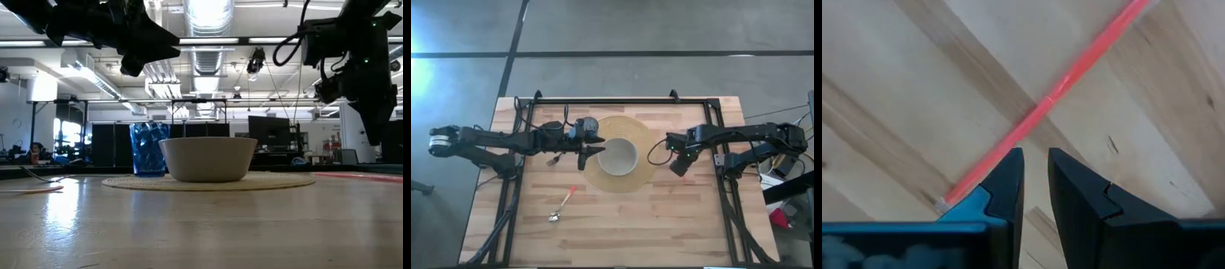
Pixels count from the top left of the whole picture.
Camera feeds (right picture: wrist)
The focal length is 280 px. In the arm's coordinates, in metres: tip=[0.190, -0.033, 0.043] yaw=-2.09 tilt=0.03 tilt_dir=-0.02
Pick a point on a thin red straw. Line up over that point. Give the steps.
Thin red straw: pixel (1079, 66)
Where the gripper would land: (1034, 115)
Gap right in the picture ≈ 0.024 m
Gap up in the picture ≈ 0.029 m
Picture right, in the arm's axes = (cos(yaw), sin(yaw)) = (cos(-2.09), sin(-2.09)) = (-0.496, -0.868)
Picture up, in the arm's axes = (-sin(yaw), cos(yaw)) = (0.868, -0.496)
Move = gap right × picture right + gap up × picture up = 0.024 × (-0.496, -0.868) + 0.029 × (0.868, -0.496) = (0.013, -0.035) m
Goal = tip + move = (0.190, -0.033) + (0.013, -0.035) = (0.203, -0.068) m
Length of the move = √(0.013² + (-0.035)²) = 0.037 m
Lined up before the move (within 0.02 m)? 0.037 ≥ 0.02, so no
